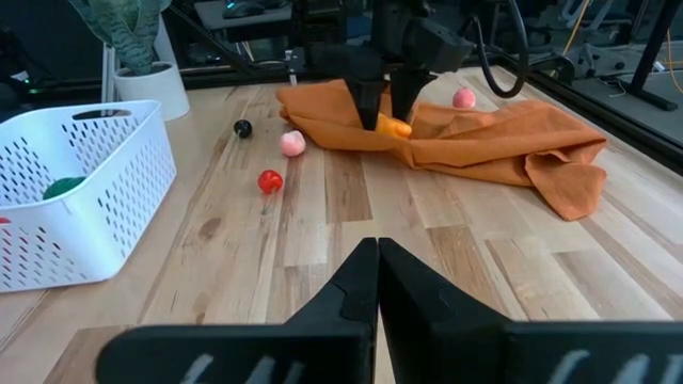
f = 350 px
- Which of the point at [145, 86] and the point at [613, 304] is at the front, depth-wise?
- the point at [613, 304]
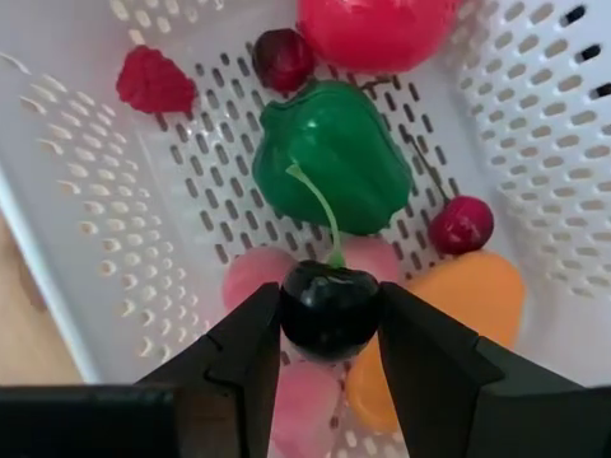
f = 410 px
- Which of the point at [233, 249] and the point at [88, 187] is at the front, depth-wise?
- the point at [88, 187]
